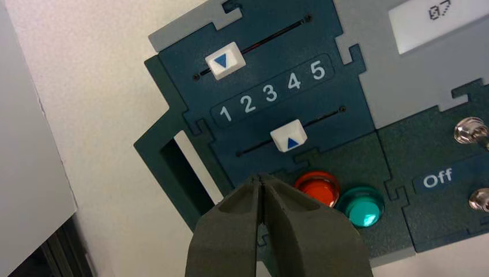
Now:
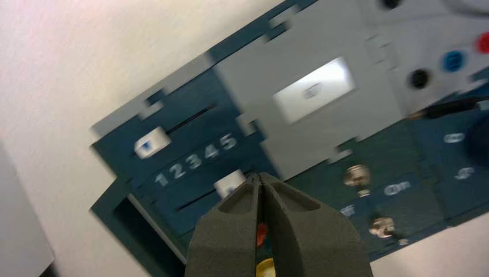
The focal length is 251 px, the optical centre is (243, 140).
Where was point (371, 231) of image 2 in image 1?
[471, 203]
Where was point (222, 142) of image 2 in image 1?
[313, 69]
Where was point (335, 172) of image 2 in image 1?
[443, 123]
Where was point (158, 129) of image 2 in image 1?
[232, 46]
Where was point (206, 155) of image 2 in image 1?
[290, 85]
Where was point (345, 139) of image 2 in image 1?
[467, 80]
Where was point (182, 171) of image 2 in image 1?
[252, 105]
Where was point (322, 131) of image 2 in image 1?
[439, 68]
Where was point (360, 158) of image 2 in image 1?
[479, 108]
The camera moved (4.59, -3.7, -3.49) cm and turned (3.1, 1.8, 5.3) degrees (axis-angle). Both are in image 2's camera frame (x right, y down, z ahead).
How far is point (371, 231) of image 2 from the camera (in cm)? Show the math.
Match in image 1: (471, 203)
Lens distortion: small
Without the rotation = (471, 203) rotated by (-3.1, -1.8, -5.3) degrees = (465, 195)
Parallax in x = 465 - 371 = 94 px
Pixels from centre = 465 - 243 = 222 px
Depth = (focal length * move right - pixels from centre * move ahead) / parallax = (251 * 4.59 - 222 * (-3.49)) / 94 = (1152.09 - (-774.78)) / 94 = 1926.87 / 94 = 20.5 cm
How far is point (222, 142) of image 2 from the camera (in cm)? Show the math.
Match in image 1: (313, 69)
Lens distortion: small
Without the rotation = (313, 69) rotated by (-3.1, -1.8, -5.3) degrees = (298, 78)
Parallax in x = 298 - 222 = 76 px
Pixels from centre = 298 - 243 = 55 px
Depth = (focal length * move right - pixels from centre * move ahead) / parallax = (251 * 4.59 - 55 * (-3.49)) / 76 = (1152.09 - (-191.95)) / 76 = 1344.04 / 76 = 17.7 cm
